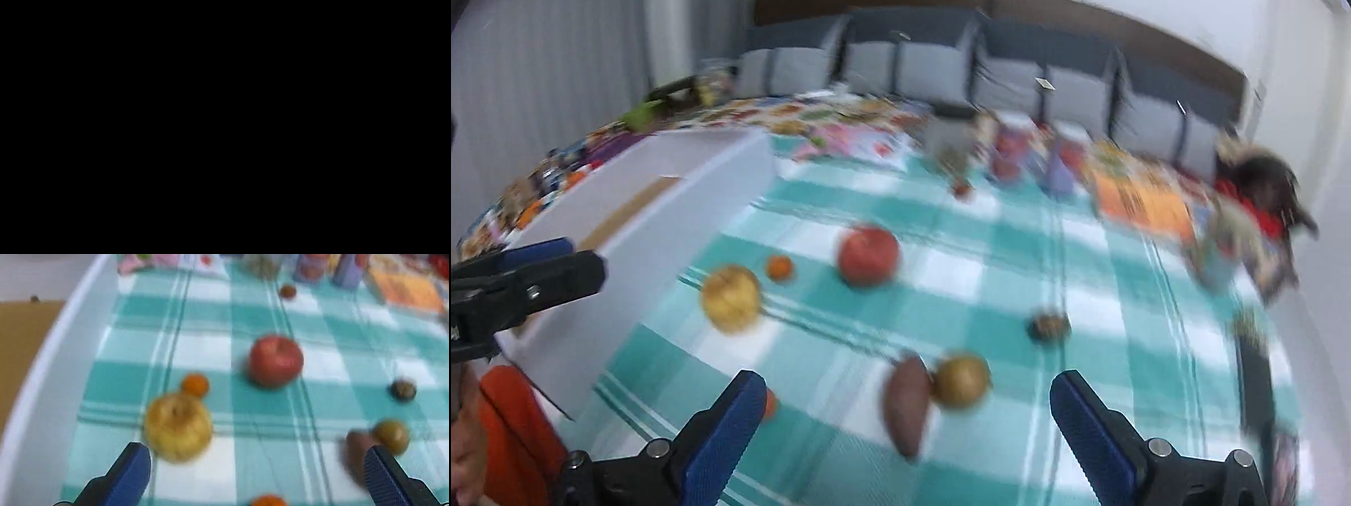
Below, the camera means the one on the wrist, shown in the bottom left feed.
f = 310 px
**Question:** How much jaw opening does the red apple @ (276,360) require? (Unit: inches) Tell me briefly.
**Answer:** The true width of the red apple @ (276,360) is 3 inches.

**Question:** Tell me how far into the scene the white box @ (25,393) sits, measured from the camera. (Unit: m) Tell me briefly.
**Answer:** The white box @ (25,393) is at a depth of 0.19 metres.

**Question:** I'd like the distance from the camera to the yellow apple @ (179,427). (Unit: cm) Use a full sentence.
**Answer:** The estimated depth of the yellow apple @ (179,427) from the camera is 26 centimetres.

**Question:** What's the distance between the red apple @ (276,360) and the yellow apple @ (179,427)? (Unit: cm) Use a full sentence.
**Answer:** A string stretched from the red apple @ (276,360) to the yellow apple @ (179,427) would measure 14 centimetres.

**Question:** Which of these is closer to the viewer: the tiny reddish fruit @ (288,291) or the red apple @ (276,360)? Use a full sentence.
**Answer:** Measured from the camera, the closer of the tiny reddish fruit @ (288,291) and the red apple @ (276,360) is the red apple.

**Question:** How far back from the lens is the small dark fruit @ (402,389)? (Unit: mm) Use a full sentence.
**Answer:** The distance from the camera to the small dark fruit @ (402,389) is 404 millimetres.

